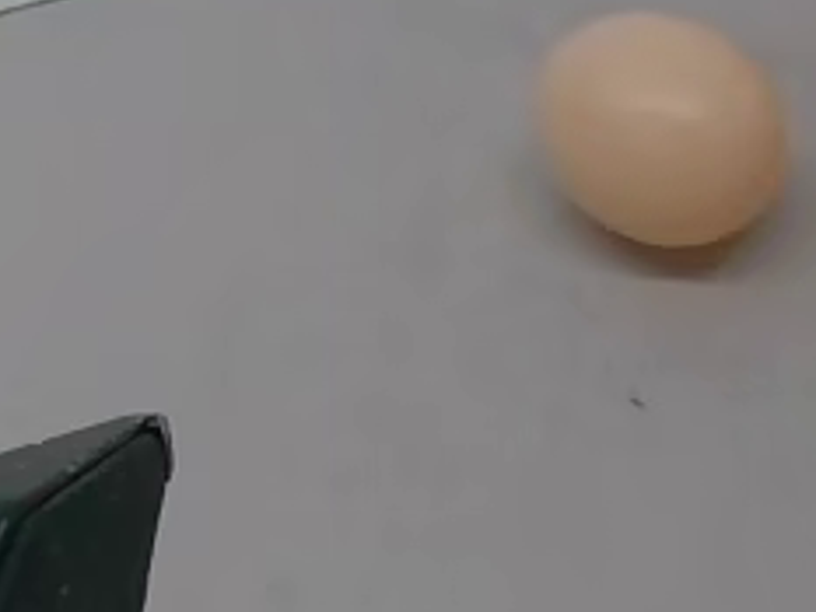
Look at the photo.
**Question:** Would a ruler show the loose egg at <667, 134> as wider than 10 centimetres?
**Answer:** No

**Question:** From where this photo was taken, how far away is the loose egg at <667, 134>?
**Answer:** Looks like 23.0 centimetres.

